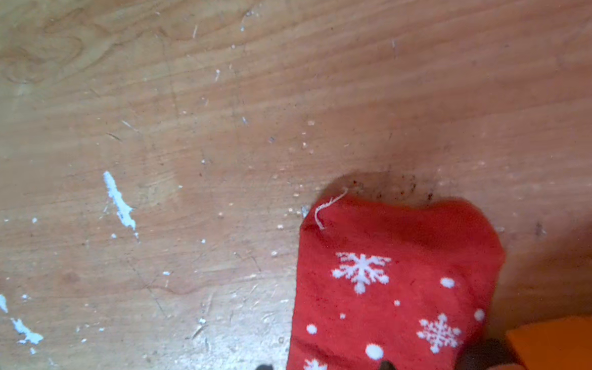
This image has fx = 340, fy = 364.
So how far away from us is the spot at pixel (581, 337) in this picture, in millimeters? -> 104 millimeters
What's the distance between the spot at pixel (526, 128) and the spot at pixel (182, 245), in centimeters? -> 15.3 centimeters
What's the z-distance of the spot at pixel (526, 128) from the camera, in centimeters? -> 12.1 centimeters
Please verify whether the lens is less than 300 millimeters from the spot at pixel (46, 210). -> Yep
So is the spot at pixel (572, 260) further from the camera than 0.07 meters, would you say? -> Yep
